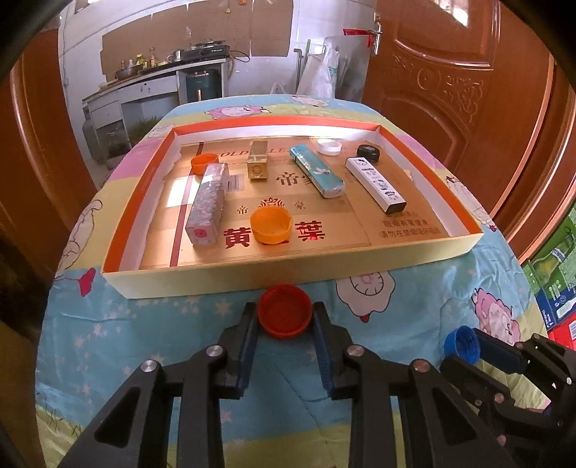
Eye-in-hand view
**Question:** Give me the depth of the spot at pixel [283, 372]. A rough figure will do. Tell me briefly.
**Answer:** Roughly 107 millimetres.

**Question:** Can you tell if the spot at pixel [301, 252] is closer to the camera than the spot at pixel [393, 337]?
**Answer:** No

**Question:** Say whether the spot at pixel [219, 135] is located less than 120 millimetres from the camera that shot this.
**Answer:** No

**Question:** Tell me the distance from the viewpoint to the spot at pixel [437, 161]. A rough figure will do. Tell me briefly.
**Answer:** About 312 millimetres.

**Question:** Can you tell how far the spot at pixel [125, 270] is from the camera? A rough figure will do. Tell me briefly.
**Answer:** 122 millimetres or so.

